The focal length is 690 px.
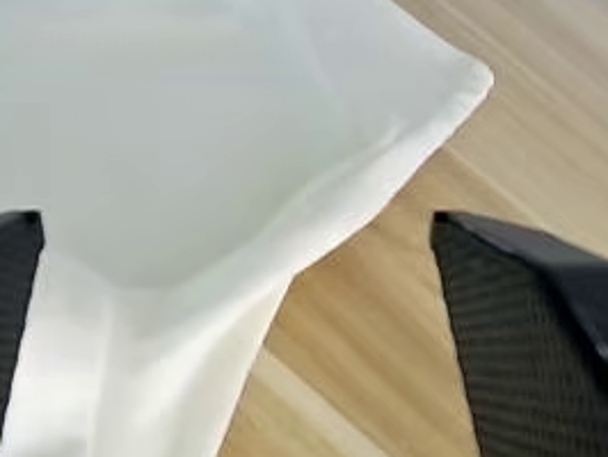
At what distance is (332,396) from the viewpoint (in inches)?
7.56

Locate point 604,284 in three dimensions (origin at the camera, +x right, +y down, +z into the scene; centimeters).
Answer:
(2.9, 0.5, 7.6)

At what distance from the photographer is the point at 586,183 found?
1.084ft

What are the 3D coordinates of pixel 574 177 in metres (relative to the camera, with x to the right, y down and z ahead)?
(0.115, -0.024, 0.329)

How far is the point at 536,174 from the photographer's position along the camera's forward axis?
0.314 meters

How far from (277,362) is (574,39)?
312mm

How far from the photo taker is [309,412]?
18.5 centimetres

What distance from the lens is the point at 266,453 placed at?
17.2cm

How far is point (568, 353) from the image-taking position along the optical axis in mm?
72

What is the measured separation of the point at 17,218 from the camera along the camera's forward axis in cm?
9.0

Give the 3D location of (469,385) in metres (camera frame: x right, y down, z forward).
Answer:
(0.021, 0.020, 0.098)

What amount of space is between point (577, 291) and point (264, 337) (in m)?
0.121

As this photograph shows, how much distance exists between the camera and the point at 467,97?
302 mm

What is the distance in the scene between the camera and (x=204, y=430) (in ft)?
0.540
